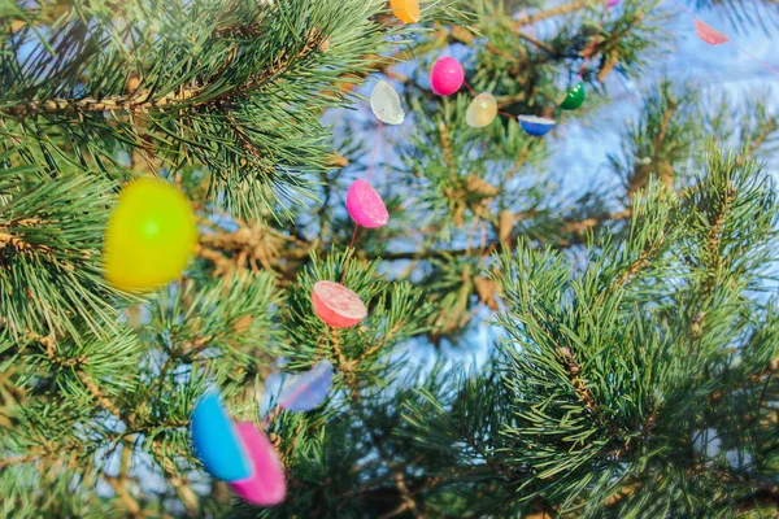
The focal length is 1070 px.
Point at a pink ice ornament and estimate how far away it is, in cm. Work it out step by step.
Pixel: (262, 469)
Endpoints: (249, 422), (268, 505)
Apparent size = √((268 - 249)² + (505 - 422)²) = 85 px
Physical size ≈ 4.8 cm
Depth = focal length · physical size / apparent size = 1070 · 4.8 / 85 = 60.4 cm
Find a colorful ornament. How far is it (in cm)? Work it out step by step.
Pixel: (148, 236)
Endpoints: (131, 289), (165, 182)
Apparent size = √((165 - 131)² + (289 - 182)²) = 112 px
Physical size ≈ 5.4 cm
Depth = focal length · physical size / apparent size = 1070 · 5.4 / 112 = 51.6 cm
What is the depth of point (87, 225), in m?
0.524
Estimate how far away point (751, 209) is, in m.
0.698
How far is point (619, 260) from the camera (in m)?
0.669
